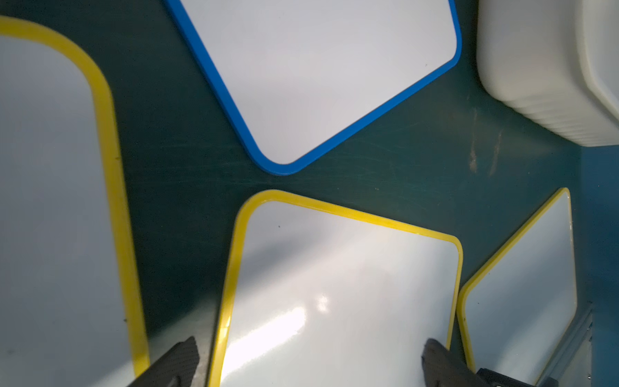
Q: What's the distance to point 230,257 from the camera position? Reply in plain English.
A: Close to 11.6 cm.
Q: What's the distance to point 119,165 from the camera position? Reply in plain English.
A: Close to 9.5 cm.
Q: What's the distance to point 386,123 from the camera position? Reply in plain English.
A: Close to 16.8 cm.
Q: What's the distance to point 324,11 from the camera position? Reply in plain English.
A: Close to 14.1 cm.
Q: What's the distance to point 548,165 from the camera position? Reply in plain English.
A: Close to 30.9 cm.
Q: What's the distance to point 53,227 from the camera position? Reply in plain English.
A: Close to 8.5 cm.
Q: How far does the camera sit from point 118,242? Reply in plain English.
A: Looks like 9.4 cm.
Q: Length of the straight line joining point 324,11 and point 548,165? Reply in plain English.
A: Looks like 35.1 cm.
